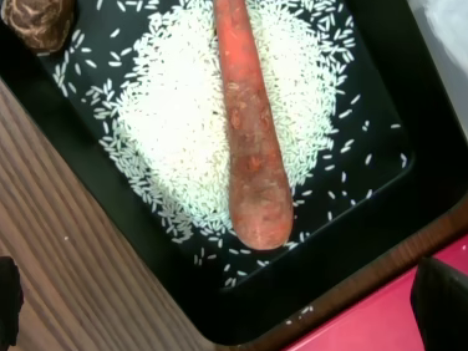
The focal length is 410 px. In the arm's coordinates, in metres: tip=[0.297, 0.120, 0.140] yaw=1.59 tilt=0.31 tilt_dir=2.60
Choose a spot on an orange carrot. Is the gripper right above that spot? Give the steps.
Orange carrot: pixel (262, 208)
Where the gripper would land: (176, 144)
Error right in the image ≈ 0.043 m
Error up in the image ≈ -0.029 m
Image right, in the arm's axes = (cos(yaw), sin(yaw)) = (cos(1.59), sin(1.59)) = (-0.019, 1.000)
Image up, in the arm's axes = (-sin(yaw), cos(yaw)) = (-1.000, -0.019)
Move = error right · image right + error up · image up = 0.043 · (-0.019, 1.000) + (-0.029) · (-1.000, -0.019) = (0.028, 0.044) m
New position = tip + move = (0.297, 0.120) + (0.028, 0.044) = (0.325, 0.164) m
Length of the move = √(0.028² + 0.044²) = 0.052 m
Lined up (within 0.02 m)? 0.052 ≥ 0.02, so no
